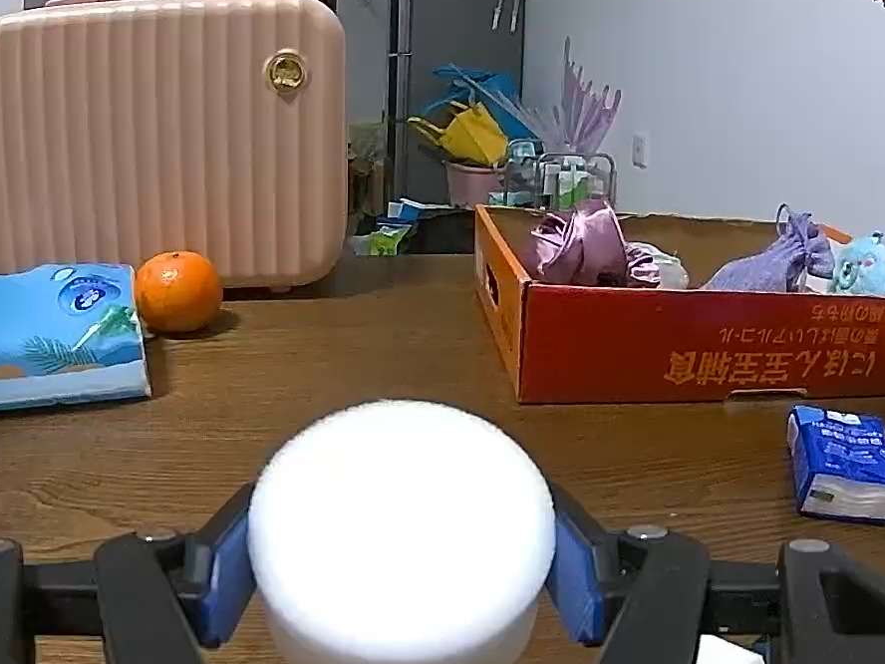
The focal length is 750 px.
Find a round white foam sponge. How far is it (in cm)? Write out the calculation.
Position in the image: (398, 537)
Edge pixels: (249, 552), (554, 552)
Size in the image = 554 - 249 = 305 px
Physical size ≈ 5.1 cm
Distance from the camera = focal length · physical size / size in the image = 750 · 5.1 / 305 = 12.5 cm
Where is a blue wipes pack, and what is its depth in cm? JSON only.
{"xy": [36, 338], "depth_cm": 37.4}
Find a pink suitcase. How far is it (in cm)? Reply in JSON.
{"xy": [154, 141], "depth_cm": 52.9}
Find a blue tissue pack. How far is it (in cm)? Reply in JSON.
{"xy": [848, 465], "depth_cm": 30.1}
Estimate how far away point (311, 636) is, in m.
0.110
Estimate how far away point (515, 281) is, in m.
0.412
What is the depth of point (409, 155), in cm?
318.7
